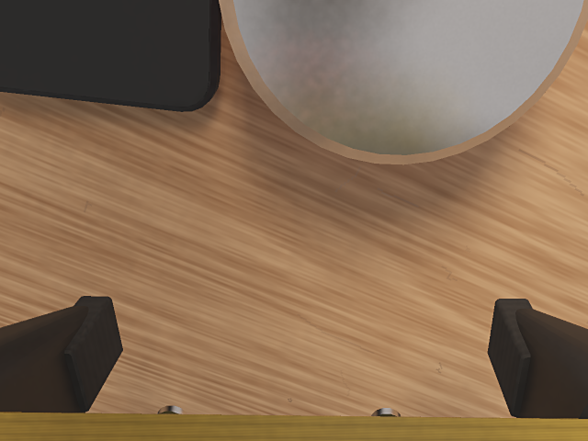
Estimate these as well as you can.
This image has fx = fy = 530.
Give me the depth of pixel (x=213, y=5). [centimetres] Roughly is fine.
14

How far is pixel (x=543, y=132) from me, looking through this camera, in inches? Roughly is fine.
6

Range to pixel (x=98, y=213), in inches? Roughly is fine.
7

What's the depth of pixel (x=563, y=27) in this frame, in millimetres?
114

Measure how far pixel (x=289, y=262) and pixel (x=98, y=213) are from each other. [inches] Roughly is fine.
3

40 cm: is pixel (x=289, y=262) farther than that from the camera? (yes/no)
No.

